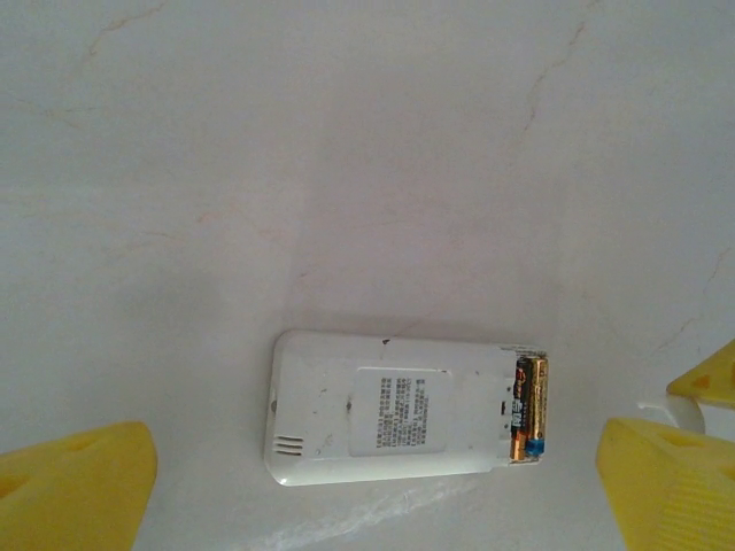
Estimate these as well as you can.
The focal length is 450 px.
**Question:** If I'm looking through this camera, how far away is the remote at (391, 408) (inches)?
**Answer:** 6.6

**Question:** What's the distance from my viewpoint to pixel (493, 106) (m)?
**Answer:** 0.215

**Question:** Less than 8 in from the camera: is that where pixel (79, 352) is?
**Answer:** Yes.

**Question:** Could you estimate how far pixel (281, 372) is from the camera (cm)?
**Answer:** 15.7

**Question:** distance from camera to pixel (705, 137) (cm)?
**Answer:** 27.8

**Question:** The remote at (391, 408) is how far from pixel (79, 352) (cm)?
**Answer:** 10.7

